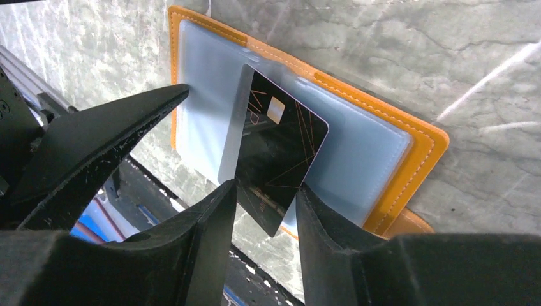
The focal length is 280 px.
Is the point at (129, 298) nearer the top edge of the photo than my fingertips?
No.

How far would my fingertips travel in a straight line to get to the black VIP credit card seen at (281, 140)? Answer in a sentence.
The gap from the gripper tips to the black VIP credit card seen at (281, 140) is around 2.9 centimetres.

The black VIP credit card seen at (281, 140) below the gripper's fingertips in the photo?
No.

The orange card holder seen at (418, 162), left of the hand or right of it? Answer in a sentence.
The side of the gripper that the orange card holder seen at (418, 162) is on is the right.

